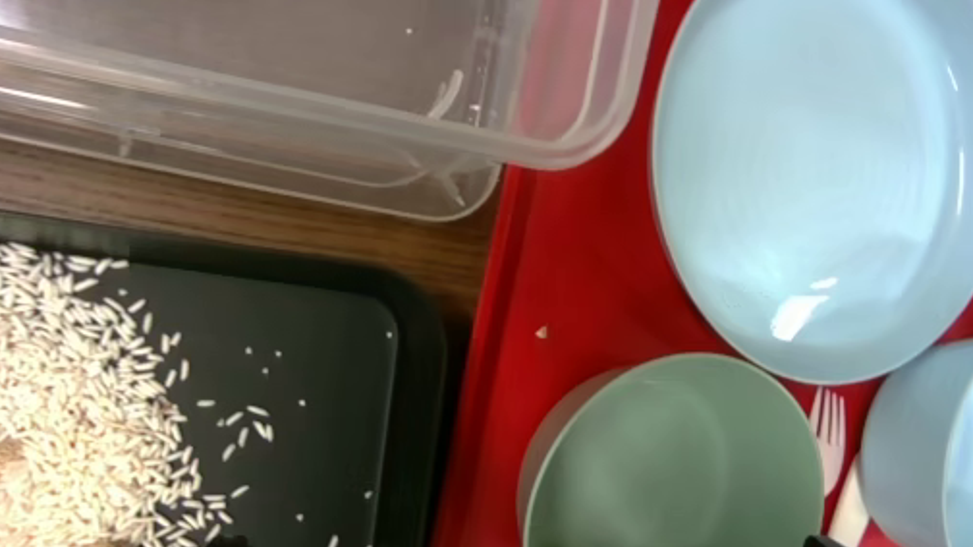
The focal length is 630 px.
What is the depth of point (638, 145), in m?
0.243
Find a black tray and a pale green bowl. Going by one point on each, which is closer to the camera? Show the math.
Black tray: at (348, 319), depth ≈ 21.7 cm
Pale green bowl: at (670, 491), depth ≈ 26.6 cm
Depths: 21.7 < 26.6
Closer: black tray
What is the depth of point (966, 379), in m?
0.244
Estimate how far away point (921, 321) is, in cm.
28.3
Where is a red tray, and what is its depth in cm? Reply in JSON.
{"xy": [580, 281], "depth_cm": 24.2}
